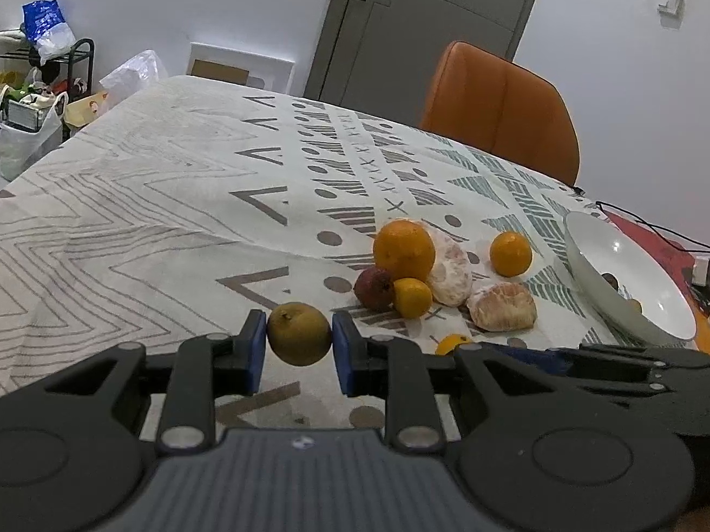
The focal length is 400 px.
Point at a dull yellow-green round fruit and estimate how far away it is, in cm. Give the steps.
Position in the image: (298, 333)
Endpoints: (297, 302), (301, 366)
Apparent size = sqrt((301 - 297)^2 + (366 - 302)^2) = 64 px
Physical size ≈ 2.3 cm
Depth = focal length * physical size / apparent size = 400 * 2.3 / 64 = 14.4 cm
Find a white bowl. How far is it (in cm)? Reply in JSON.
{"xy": [630, 279], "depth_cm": 36.2}
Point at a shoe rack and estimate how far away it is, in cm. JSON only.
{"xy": [29, 79], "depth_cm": 142.3}
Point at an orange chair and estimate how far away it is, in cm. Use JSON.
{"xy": [500, 106], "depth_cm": 83.3}
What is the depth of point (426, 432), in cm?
6.0
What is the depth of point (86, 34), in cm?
151.0
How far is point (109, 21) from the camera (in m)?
1.49
